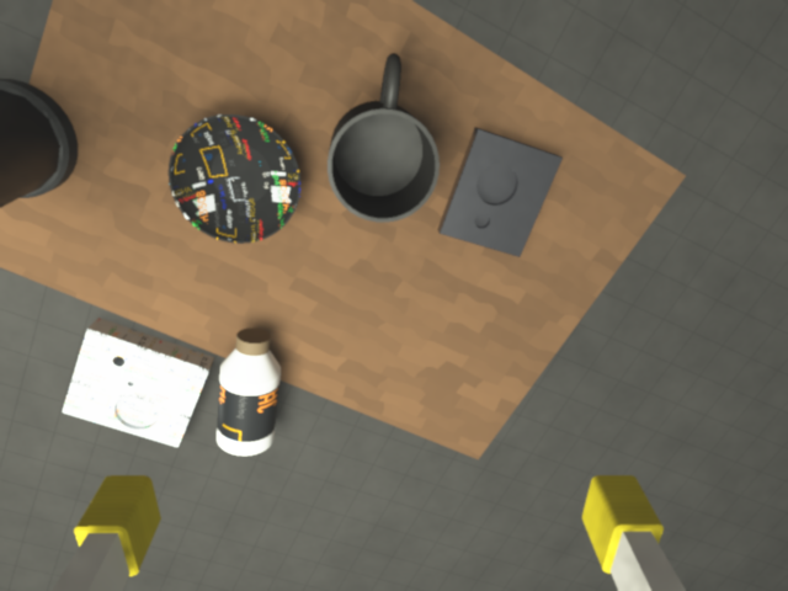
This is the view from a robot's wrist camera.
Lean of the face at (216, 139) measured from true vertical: 48 degrees
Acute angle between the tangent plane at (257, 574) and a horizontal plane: 0 degrees
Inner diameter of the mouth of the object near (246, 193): 4 in
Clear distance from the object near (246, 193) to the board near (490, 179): 5 in
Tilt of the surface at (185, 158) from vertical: 40 degrees
